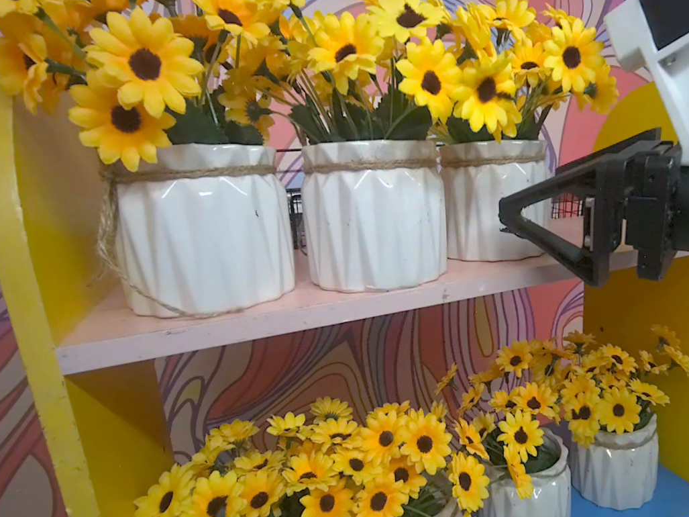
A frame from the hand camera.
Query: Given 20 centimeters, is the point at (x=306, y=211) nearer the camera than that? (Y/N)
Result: N.
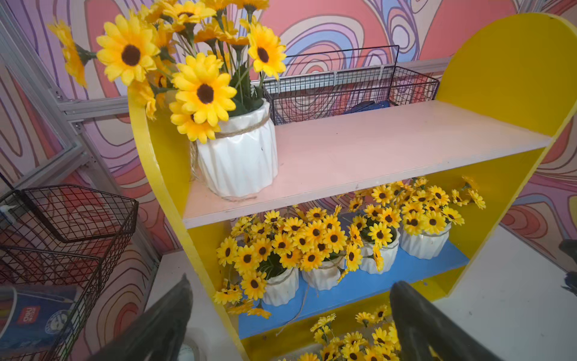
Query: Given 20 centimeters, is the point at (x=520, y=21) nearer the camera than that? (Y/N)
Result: N.
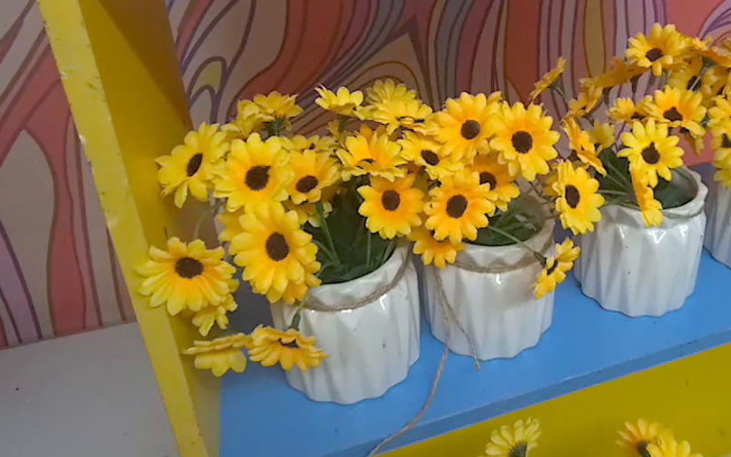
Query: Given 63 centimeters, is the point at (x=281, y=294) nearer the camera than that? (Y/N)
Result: Y.
